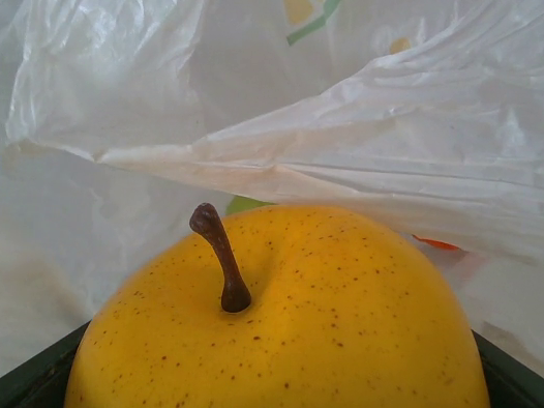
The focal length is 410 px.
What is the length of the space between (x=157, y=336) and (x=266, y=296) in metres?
0.023

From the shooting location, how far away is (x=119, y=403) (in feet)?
0.220

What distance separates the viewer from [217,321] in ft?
0.258

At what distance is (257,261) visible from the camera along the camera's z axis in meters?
0.095

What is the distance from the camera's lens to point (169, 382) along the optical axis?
66mm

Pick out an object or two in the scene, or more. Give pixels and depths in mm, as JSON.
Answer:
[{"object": "yellow apple", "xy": [275, 341], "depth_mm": 70}]

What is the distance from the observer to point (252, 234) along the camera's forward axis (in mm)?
101

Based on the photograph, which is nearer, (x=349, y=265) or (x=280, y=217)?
(x=349, y=265)

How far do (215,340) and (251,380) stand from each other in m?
0.011

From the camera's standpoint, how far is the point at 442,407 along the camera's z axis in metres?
0.066

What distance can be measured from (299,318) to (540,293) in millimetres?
245

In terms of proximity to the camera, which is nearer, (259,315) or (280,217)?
(259,315)

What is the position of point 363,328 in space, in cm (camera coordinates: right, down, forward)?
(1.6, 2.2, 7.1)

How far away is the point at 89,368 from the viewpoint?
0.075 metres

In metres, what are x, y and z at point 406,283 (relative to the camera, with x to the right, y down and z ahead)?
(0.027, 0.016, 0.080)

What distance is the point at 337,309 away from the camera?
0.245 ft
